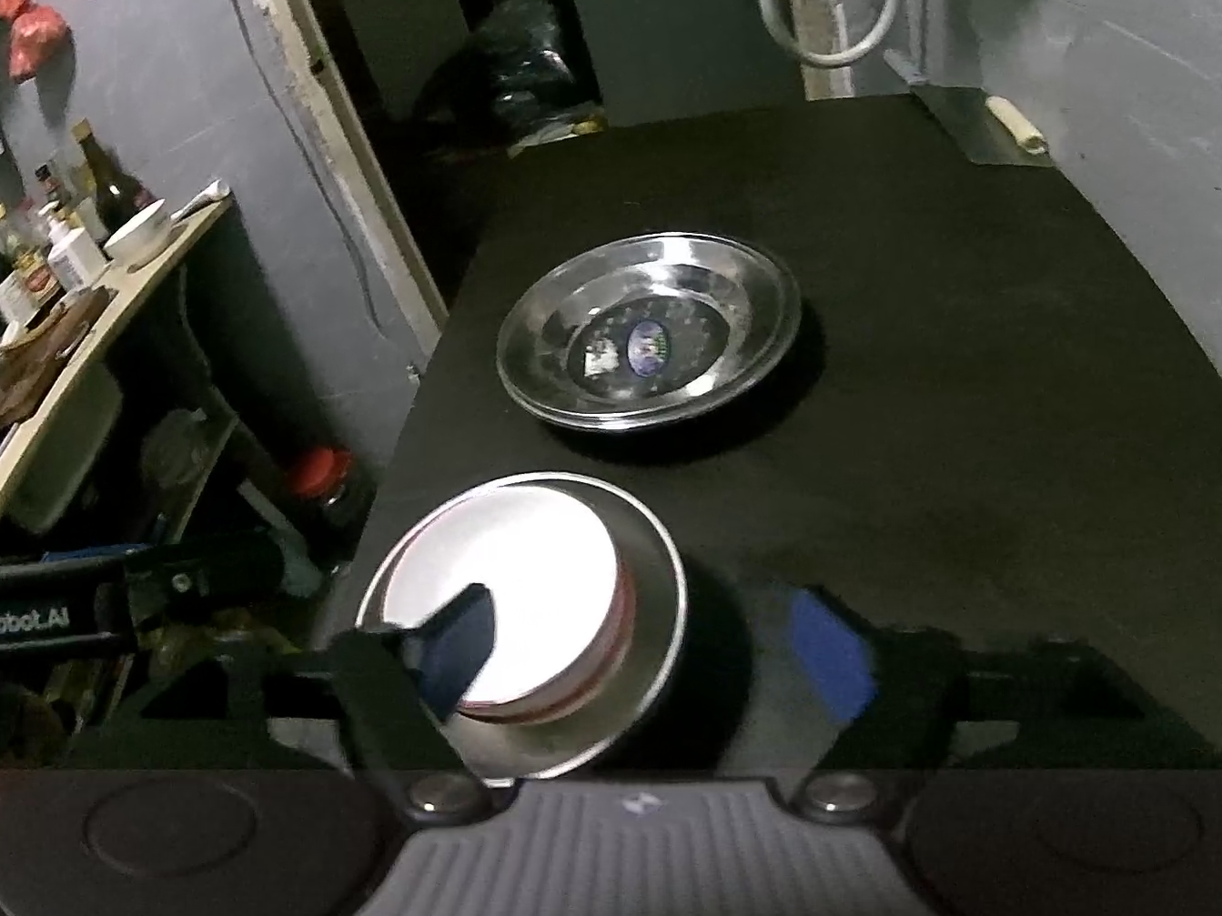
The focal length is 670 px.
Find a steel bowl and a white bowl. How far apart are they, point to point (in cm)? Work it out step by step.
Steel bowl: at (658, 329), depth ~ 39.1 cm
White bowl: at (142, 238), depth ~ 81.5 cm
Difference across the image ~ 83.8 cm
Depth difference = 81.5 - 39.1 = 42.4 cm
Straight-line distance = sqrt(difference across the image**2 + depth difference**2) = sqrt(83.8**2 + 42.4**2) = 93.9 cm
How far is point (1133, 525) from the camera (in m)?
0.241
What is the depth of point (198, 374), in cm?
108.0
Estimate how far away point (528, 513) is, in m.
0.242
